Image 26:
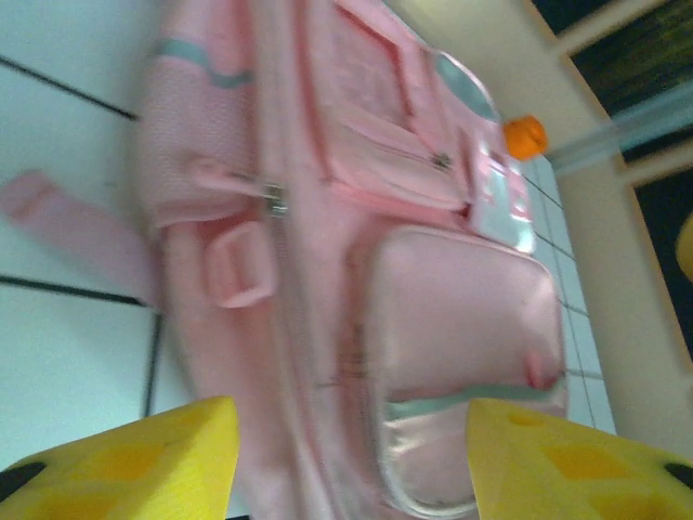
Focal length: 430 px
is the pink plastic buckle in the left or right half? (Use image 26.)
Left.
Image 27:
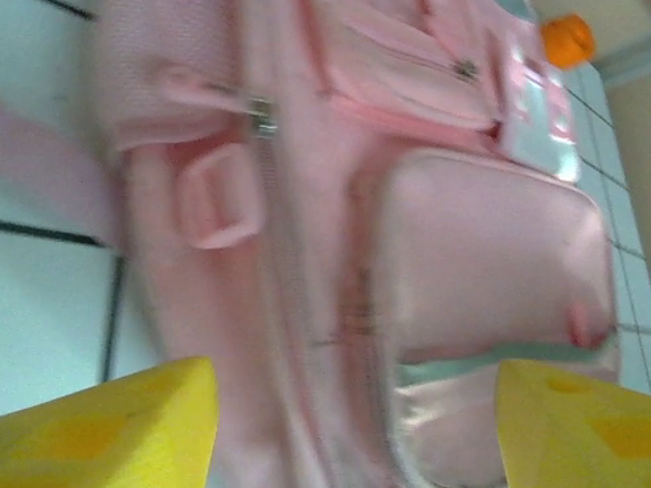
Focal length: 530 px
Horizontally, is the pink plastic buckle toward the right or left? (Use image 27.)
Left.
